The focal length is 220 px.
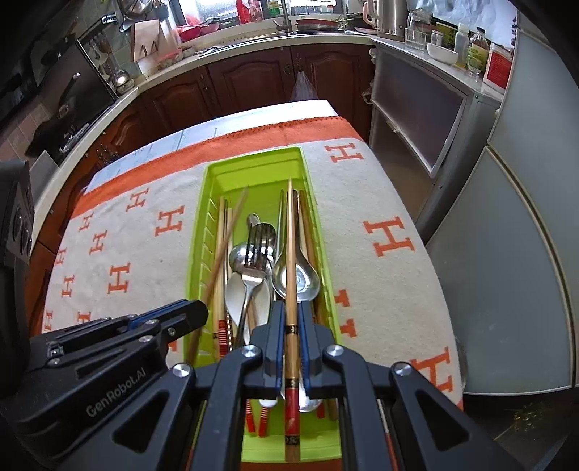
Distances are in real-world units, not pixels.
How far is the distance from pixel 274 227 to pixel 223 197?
80 millimetres

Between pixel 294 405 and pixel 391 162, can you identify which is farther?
pixel 391 162

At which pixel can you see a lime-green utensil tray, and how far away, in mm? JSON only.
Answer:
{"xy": [253, 163], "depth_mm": 253}

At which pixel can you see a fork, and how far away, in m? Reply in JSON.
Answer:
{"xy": [255, 254], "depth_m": 0.212}

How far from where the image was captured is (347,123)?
0.346 m

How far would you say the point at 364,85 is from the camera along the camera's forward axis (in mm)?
794

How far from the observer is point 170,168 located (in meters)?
0.339

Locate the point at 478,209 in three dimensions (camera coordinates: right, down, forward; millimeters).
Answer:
(466, -99, 395)

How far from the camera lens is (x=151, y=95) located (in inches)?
27.20

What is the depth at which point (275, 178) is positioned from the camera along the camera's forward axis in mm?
273

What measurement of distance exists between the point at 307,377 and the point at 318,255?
0.400 feet

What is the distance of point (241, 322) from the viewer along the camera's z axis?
0.176 meters

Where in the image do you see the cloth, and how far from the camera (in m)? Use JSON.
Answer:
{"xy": [391, 290], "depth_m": 0.193}

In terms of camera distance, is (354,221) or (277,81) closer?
(354,221)

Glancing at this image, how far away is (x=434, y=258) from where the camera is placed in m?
0.667

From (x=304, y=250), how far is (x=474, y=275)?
21.29 inches

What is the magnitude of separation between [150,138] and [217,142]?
2.585 ft

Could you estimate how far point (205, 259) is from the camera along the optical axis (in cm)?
20.2

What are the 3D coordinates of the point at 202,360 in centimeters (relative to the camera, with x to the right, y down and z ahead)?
(-7.4, 9.3, 15.9)

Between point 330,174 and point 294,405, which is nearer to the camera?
point 294,405
